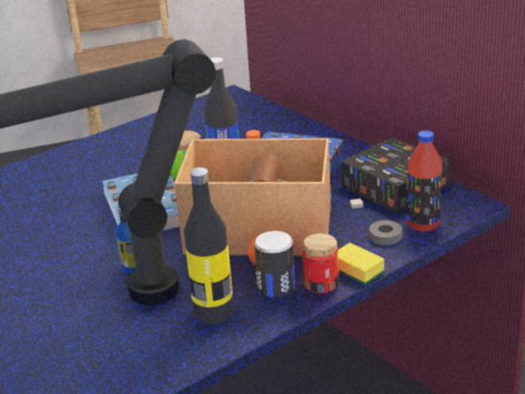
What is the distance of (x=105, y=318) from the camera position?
5.640ft

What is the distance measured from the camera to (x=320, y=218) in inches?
71.54

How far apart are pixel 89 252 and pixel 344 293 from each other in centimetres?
56.4

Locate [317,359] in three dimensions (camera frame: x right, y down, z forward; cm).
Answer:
(16.6, 48.7, 271.7)

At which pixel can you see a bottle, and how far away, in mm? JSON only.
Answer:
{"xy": [207, 255], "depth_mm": 1607}

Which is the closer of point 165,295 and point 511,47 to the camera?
point 165,295

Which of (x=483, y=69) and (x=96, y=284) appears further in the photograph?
(x=483, y=69)

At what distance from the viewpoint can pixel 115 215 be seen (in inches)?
80.05

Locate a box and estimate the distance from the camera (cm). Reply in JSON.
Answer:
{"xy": [384, 173], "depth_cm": 200.8}

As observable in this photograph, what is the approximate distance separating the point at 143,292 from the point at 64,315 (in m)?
0.160

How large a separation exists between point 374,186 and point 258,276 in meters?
0.418

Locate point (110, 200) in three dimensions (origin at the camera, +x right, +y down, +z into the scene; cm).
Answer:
(-34.5, 0.8, 205.1)

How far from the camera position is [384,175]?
200.1 centimetres

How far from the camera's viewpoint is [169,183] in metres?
2.106

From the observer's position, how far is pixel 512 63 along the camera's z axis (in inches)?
75.95

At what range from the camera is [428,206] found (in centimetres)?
189.0

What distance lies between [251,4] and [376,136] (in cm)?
56.5

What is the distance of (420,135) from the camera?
1.840 m

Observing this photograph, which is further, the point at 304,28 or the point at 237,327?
the point at 304,28
